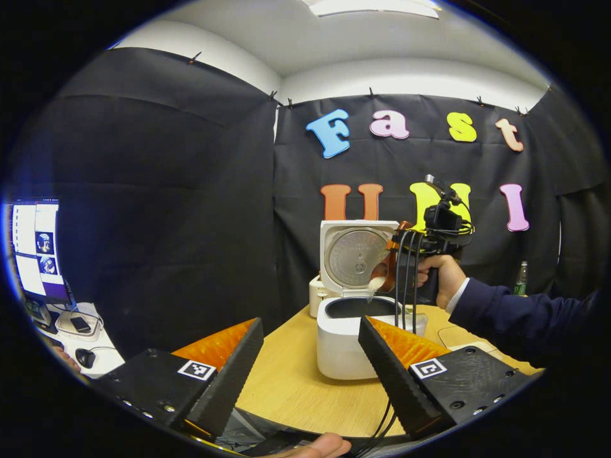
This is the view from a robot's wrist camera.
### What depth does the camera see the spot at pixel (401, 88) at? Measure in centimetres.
90.5

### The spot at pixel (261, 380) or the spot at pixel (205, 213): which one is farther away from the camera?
spot at pixel (205, 213)

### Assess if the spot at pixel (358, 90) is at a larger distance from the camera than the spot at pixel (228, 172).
Yes

